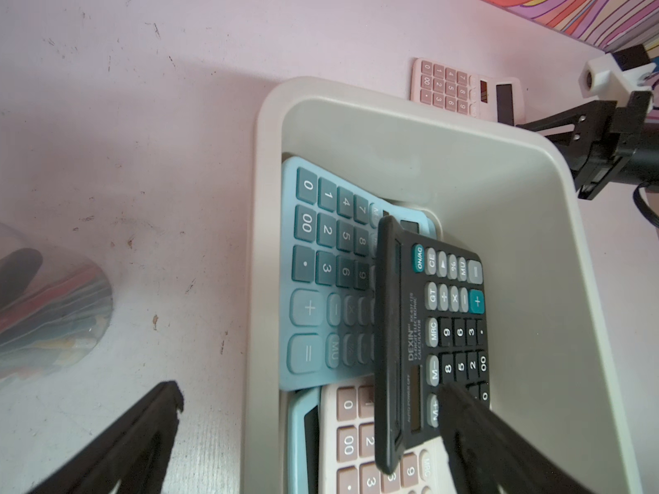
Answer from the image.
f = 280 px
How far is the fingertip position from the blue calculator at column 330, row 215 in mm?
102
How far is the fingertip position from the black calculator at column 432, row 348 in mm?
115
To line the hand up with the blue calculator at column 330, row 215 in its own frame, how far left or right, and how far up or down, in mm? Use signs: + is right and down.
[16, -25]
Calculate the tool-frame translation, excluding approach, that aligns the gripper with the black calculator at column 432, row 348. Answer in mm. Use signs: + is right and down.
[81, 48]
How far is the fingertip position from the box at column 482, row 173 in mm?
199
